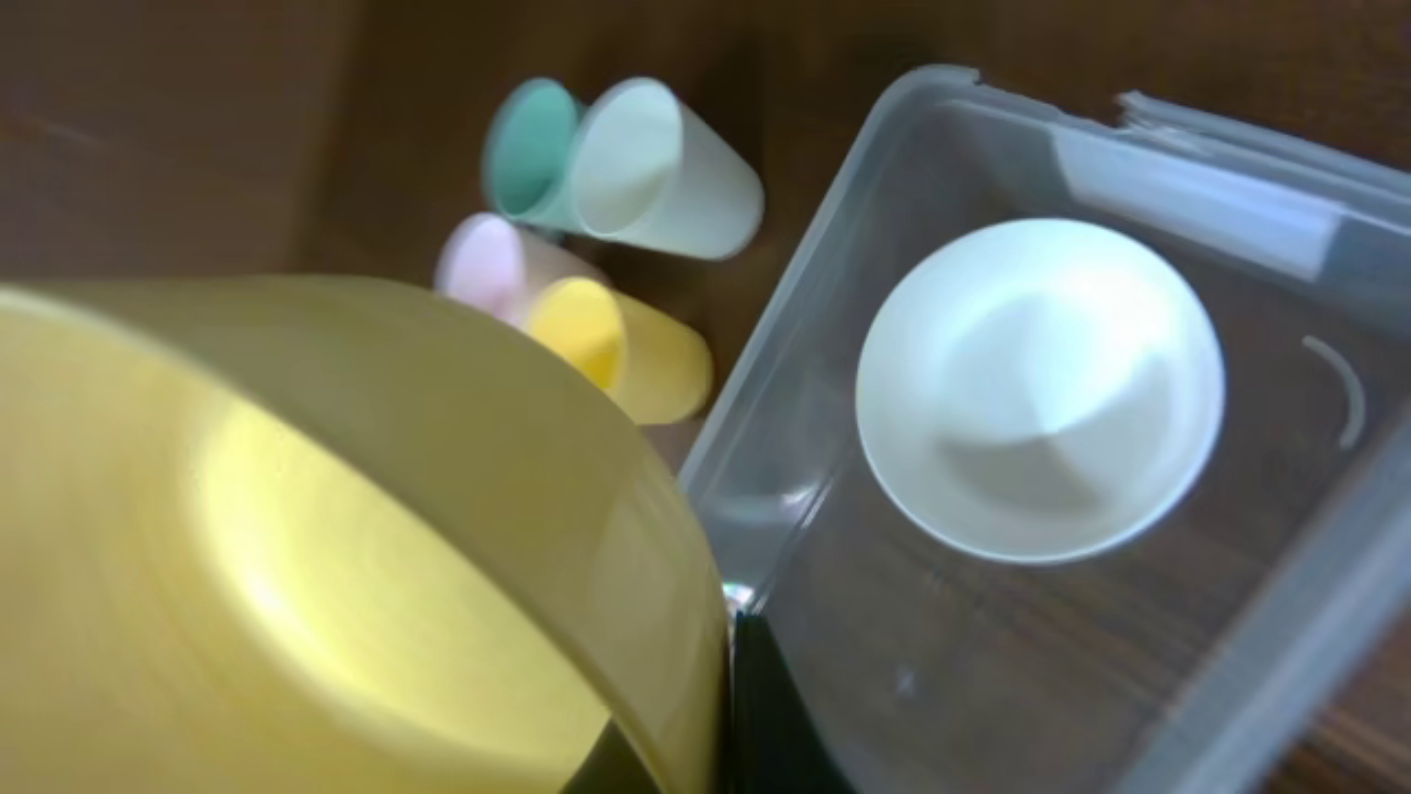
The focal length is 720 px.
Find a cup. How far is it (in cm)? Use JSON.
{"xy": [664, 186], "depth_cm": 33.9}
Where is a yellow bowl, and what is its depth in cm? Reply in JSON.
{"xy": [360, 576], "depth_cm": 11.6}
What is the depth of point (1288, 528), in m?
0.244
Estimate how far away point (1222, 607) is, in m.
0.252
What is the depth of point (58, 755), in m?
0.104
